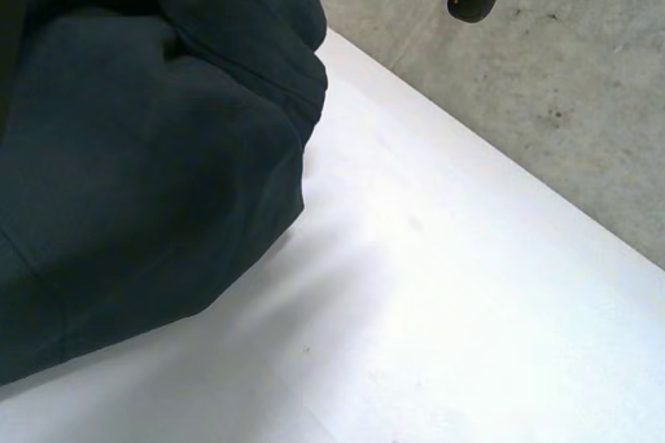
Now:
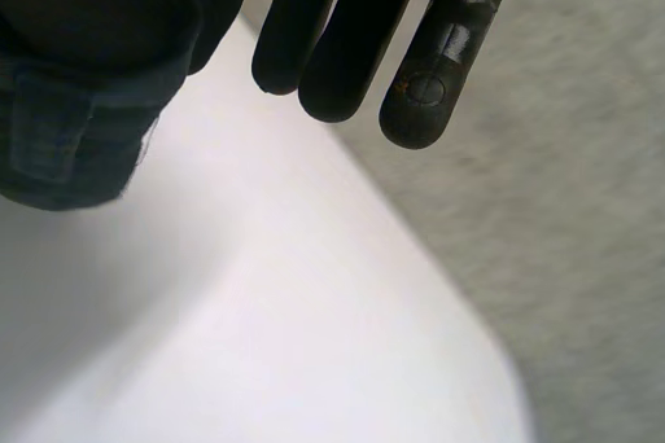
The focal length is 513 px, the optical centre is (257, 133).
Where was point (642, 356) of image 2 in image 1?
out of view
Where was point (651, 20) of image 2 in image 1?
out of view
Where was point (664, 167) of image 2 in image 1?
out of view
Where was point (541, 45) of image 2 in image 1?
out of view
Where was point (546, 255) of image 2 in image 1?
out of view
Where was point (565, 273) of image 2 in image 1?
out of view
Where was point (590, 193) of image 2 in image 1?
out of view
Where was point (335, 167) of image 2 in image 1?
[592, 240]
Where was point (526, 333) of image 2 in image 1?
out of view
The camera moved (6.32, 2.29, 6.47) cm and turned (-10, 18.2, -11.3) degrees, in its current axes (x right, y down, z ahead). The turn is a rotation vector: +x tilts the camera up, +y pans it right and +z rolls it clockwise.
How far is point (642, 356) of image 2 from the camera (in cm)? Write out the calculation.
Match in image 1: out of view, so can't triangulate
Depth ≈ 57.4 cm
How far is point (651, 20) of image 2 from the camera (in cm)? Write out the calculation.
Match in image 1: out of view, so can't triangulate
Depth ≈ 51.3 cm
